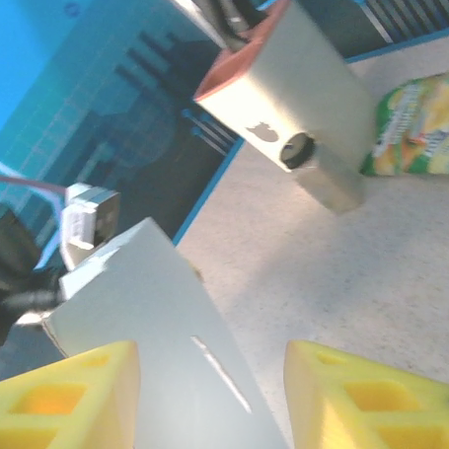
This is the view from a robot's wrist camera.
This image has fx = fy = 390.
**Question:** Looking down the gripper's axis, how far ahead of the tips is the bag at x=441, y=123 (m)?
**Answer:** Around 0.305 meters.

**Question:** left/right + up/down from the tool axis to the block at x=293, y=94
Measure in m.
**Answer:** Right 0.095 meters and up 0.004 meters.

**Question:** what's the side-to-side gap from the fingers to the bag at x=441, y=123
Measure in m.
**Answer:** Right 0.226 meters.

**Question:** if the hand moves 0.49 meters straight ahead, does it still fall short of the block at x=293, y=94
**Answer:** Nope.

